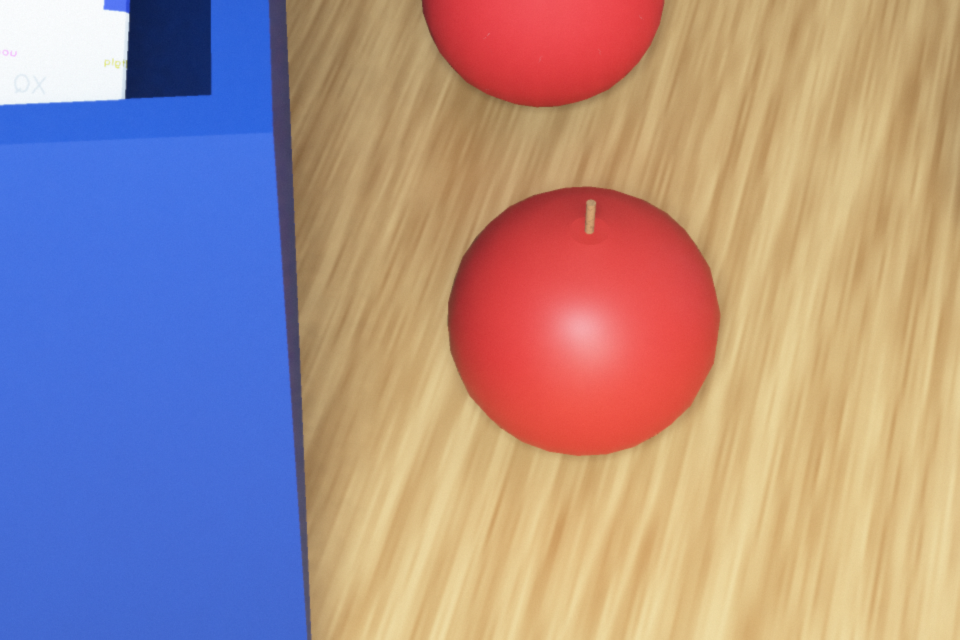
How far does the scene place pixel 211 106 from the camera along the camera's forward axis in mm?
424

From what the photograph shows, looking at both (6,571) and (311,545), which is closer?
(6,571)

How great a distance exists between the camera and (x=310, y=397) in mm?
670

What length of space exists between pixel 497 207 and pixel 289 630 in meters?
0.23

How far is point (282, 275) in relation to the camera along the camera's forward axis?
446 millimetres

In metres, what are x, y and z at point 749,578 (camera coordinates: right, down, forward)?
(0.072, 0.070, 0.627)

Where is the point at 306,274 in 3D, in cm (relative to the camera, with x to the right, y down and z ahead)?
(-5.2, -1.4, 70.4)

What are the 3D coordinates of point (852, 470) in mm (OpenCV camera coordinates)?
(104, 42, 654)

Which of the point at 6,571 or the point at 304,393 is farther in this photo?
the point at 304,393

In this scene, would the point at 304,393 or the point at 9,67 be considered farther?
the point at 304,393

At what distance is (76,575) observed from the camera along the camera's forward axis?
0.51m

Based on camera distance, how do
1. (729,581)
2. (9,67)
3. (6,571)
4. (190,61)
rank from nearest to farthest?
(9,67) → (6,571) → (729,581) → (190,61)

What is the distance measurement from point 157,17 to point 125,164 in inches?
14.56

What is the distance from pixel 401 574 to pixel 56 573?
0.14 metres

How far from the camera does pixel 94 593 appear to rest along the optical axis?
513mm

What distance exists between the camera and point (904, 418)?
667 mm

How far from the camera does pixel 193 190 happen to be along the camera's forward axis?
0.43 metres

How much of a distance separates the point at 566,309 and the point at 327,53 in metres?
0.20

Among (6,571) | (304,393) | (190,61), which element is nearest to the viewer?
(6,571)

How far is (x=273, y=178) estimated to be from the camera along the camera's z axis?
428mm

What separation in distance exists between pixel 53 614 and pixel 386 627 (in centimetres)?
12.1

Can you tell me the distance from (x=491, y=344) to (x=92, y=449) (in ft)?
0.54

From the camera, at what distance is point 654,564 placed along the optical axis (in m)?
0.63
